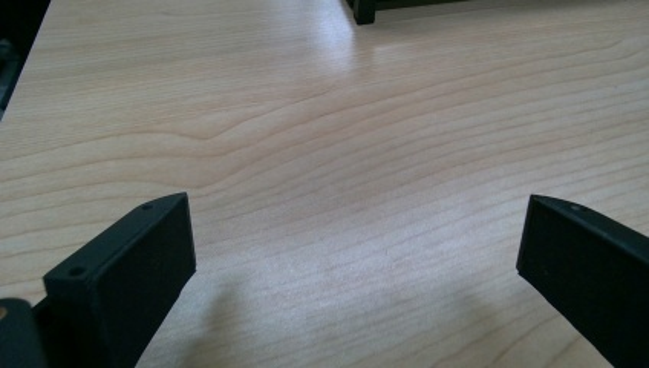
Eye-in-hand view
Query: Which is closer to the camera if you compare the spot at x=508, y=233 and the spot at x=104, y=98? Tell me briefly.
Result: The spot at x=508, y=233, I think.
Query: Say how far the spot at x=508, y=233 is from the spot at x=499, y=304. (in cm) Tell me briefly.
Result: About 2.6cm, straight-line.
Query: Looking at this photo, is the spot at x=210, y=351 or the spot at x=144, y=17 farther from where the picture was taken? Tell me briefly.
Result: The spot at x=144, y=17 lies farther out.
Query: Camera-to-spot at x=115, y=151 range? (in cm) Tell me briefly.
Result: It's roughly 14.1cm from the lens.
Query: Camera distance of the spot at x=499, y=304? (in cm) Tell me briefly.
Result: I'd estimate 10.4cm.
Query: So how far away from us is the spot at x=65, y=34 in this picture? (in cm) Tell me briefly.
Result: It's roughly 19.1cm from the lens.
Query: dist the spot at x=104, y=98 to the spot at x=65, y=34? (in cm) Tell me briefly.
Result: They're about 7.0cm apart.
